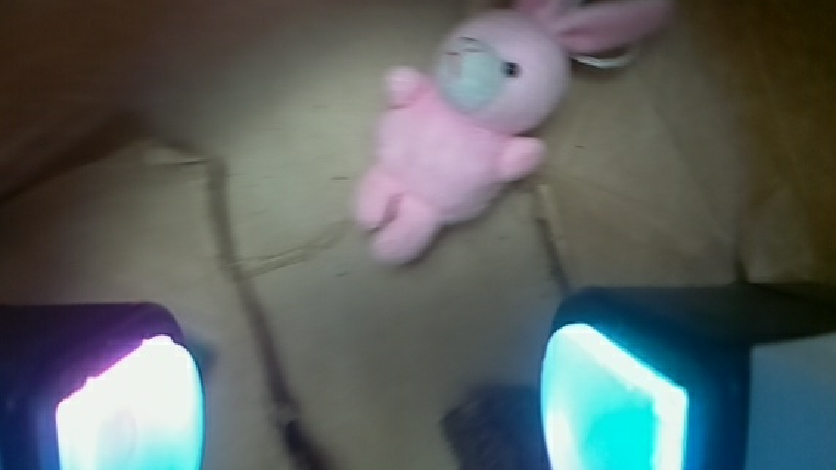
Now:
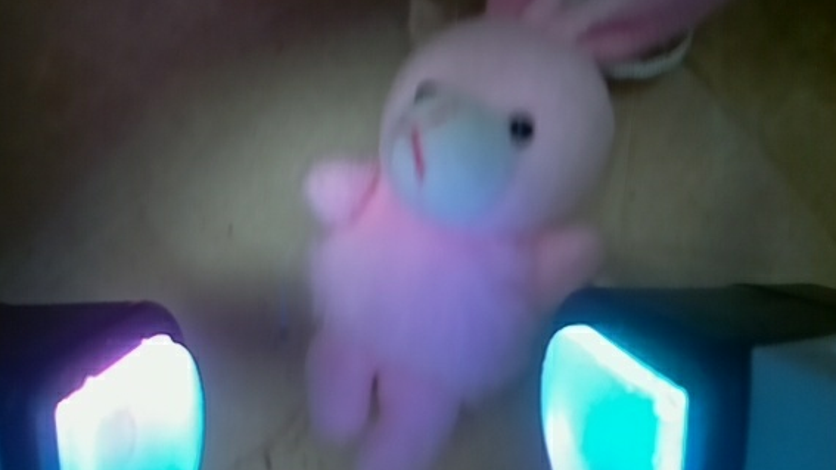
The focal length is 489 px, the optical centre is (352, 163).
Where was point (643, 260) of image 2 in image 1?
[576, 183]
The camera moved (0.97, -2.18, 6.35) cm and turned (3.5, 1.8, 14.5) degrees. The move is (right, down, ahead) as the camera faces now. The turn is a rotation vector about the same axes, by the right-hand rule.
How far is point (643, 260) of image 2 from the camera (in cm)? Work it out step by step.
In image 1: (576, 183)
Lens distortion: too large to triangulate
Estimated depth ≈ 9.8 cm
